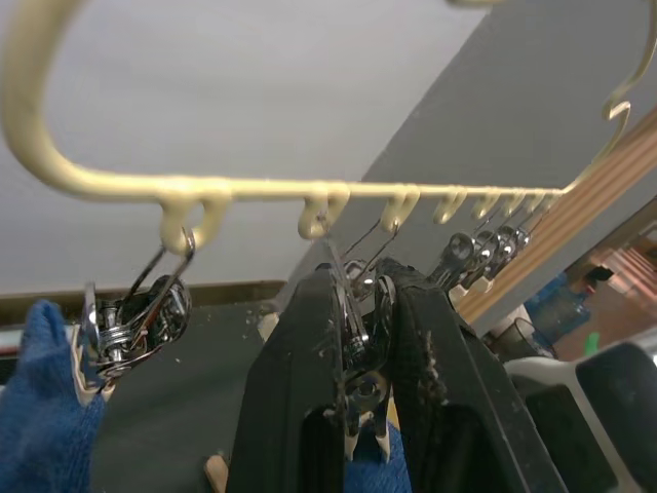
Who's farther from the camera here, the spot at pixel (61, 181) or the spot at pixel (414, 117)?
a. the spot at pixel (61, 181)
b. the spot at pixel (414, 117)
b
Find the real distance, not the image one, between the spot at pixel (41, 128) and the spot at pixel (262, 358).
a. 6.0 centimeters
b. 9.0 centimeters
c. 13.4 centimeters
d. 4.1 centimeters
a
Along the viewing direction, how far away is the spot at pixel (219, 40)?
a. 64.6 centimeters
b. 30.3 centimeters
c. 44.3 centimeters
a
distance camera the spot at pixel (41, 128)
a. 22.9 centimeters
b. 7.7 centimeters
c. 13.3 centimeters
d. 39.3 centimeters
b
